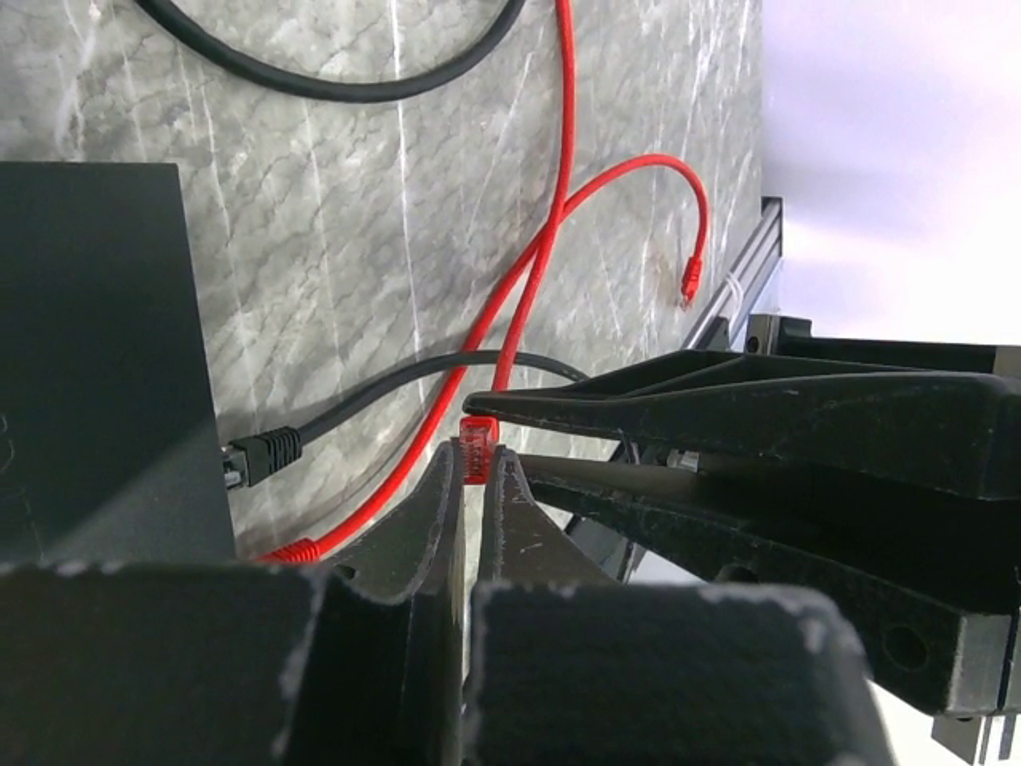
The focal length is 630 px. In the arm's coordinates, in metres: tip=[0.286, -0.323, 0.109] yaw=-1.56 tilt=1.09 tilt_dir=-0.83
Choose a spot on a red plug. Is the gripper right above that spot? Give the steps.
Red plug: at (480, 431)
Spot straight below the gripper: (254, 398)
Gap right in the picture: about 0.004 m
Gap up in the picture: about 0.006 m (measured in the arm's xy plane; from this camera angle, the point appears below the landing spot)
Picture right, in the arm's axes = (cos(yaw), sin(yaw)) = (cos(-1.56), sin(-1.56)) = (0.011, -1.000)
Picture up, in the arm's axes = (-sin(yaw), cos(yaw)) = (1.000, 0.011)
Move = gap right * picture right + gap up * picture up = 0.004 * (0.011, -1.000) + 0.006 * (1.000, 0.011) = (0.006, -0.004) m
New position = tip + move = (0.286, -0.323) + (0.006, -0.004) = (0.292, -0.327) m
Distance to move = sqrt(0.006^2 + (-0.004)^2) = 0.007 m
Lined up (within 0.02 m)? 0.007 < 0.02, so yes
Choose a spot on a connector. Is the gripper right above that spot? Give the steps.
Connector: at (252, 458)
Spot straight below the gripper: (254, 398)
Gap right in the picture: about -0.012 m
Gap up in the picture: about -0.014 m
Picture right, in the arm's axes = (cos(yaw), sin(yaw)) = (cos(-1.56), sin(-1.56)) = (0.011, -1.000)
Picture up, in the arm's axes = (-sin(yaw), cos(yaw)) = (1.000, 0.011)
Move = gap right * picture right + gap up * picture up = -0.012 * (0.011, -1.000) + (-0.014) * (1.000, 0.011) = (-0.014, 0.012) m
New position = tip + move = (0.286, -0.323) + (-0.014, 0.012) = (0.272, -0.311) m
Distance to move = sqrt((-0.014)^2 + 0.012^2) = 0.018 m
Lined up (within 0.02 m)? 0.018 < 0.02, so yes
